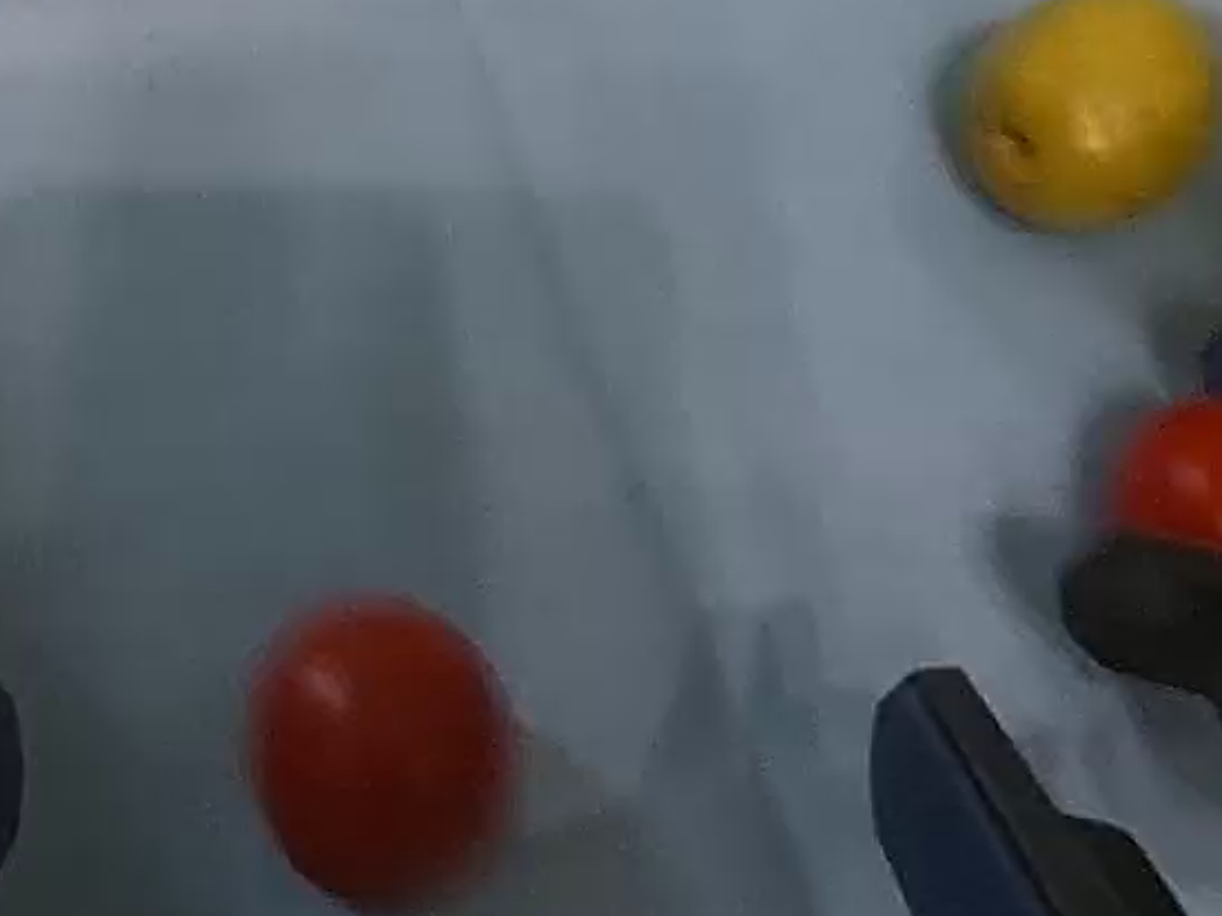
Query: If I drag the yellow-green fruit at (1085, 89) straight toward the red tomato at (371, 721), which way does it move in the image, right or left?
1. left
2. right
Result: 1
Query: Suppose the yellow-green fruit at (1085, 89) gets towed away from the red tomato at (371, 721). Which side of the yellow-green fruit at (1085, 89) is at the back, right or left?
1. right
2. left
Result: 2
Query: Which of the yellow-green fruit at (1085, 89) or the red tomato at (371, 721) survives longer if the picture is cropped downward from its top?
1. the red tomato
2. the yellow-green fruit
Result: 1
